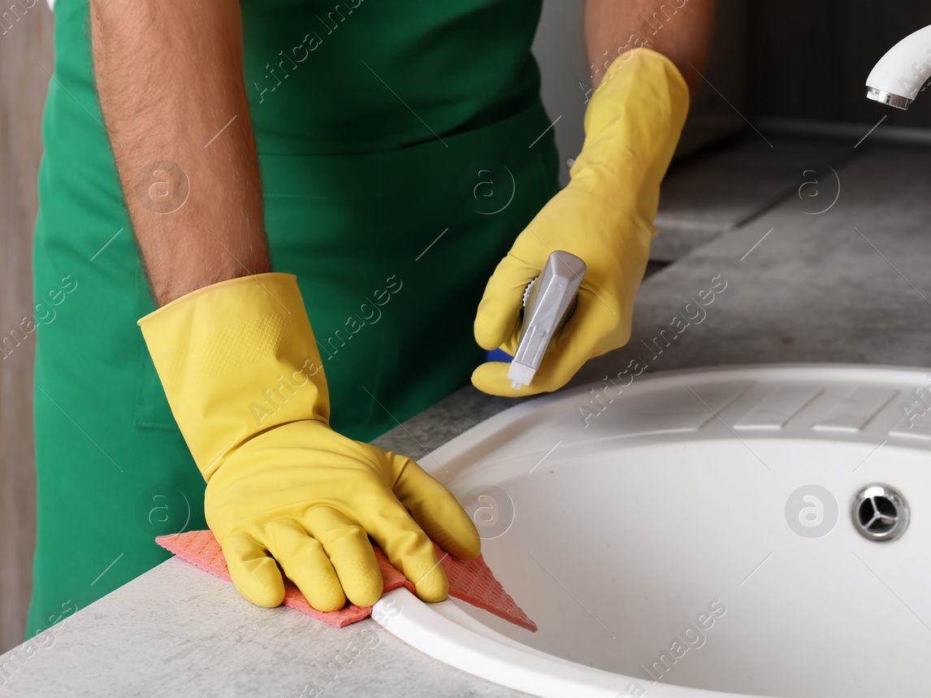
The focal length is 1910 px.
From one end to the other, the pink cleaning rag seen at (x=459, y=579) is roughly 7.8 inches.
The yellow rubber glove seen at (x=292, y=453) lies at roughly 39.0 inches from the camera.
The picture puts the pink cleaning rag seen at (x=459, y=579) at a depth of 38.5 inches.
